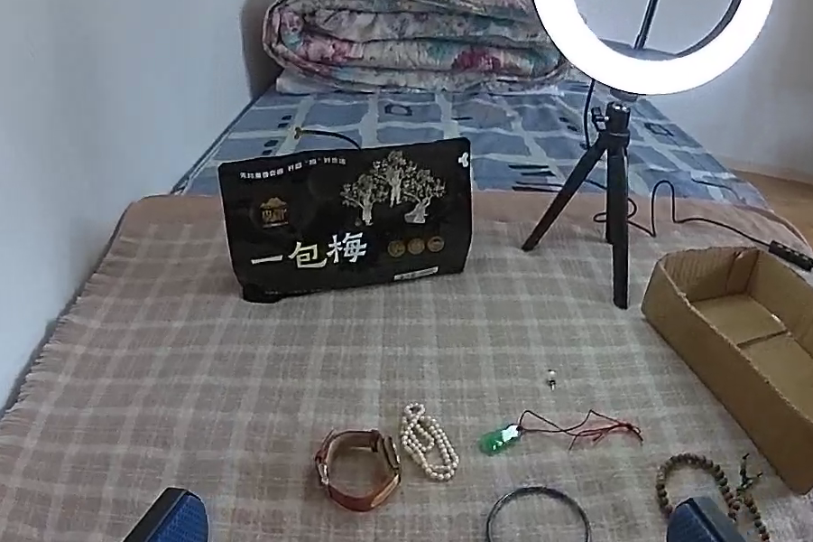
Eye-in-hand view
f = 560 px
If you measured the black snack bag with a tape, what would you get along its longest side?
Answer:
23.3 centimeters
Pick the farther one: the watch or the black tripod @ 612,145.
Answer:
the black tripod
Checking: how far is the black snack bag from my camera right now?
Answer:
51.1 centimeters
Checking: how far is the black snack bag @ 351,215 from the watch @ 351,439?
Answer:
22.5 centimeters
